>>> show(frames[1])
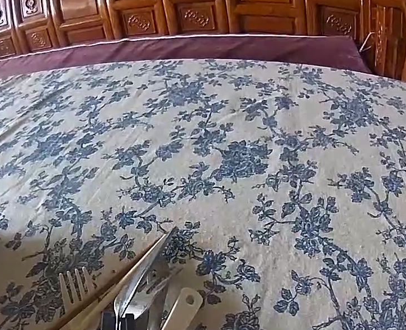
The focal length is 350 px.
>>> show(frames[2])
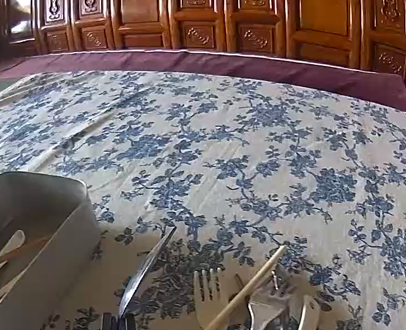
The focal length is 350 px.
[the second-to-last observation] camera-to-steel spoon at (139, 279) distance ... 21.3 centimetres.
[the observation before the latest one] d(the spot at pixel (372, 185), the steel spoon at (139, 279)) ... 22.7 centimetres.
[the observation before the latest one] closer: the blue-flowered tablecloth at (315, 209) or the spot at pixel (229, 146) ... The blue-flowered tablecloth at (315, 209).
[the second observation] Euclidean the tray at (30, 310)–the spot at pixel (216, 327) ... 13.1 centimetres.
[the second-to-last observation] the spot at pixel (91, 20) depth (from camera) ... 124.4 centimetres.
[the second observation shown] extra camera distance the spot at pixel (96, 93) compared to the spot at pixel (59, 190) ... 31.9 centimetres.
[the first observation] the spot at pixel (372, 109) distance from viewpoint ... 41.7 centimetres.
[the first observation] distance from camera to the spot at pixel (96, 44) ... 120.4 centimetres.
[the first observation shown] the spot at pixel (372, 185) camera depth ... 29.7 centimetres.
